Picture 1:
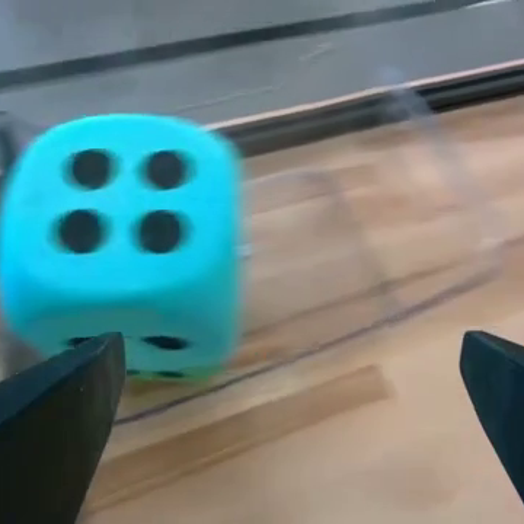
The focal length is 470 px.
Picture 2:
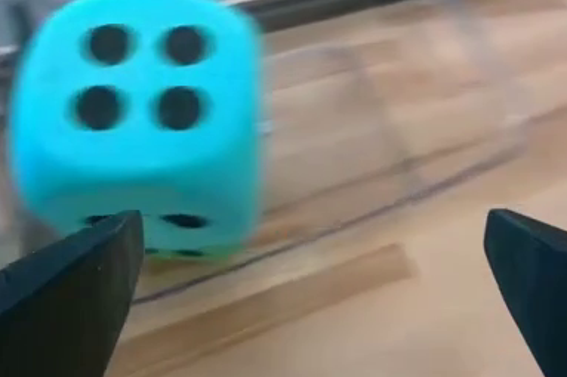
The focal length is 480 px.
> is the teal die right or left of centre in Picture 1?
Left.
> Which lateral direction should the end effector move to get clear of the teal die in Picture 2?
Right.
